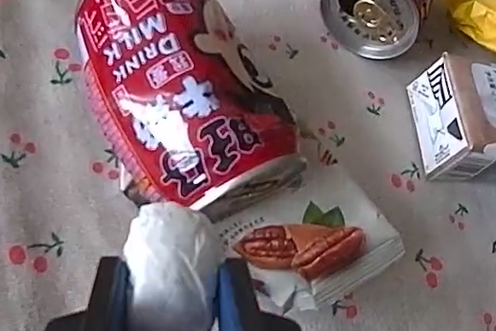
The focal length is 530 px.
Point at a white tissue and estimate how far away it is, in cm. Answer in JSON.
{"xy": [172, 252], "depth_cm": 11.0}
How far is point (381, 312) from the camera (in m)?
0.185
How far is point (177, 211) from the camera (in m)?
0.119
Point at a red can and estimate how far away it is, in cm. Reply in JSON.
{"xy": [200, 128], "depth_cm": 14.7}
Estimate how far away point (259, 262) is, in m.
0.174
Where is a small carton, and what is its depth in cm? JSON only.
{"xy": [484, 125], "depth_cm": 19.3}
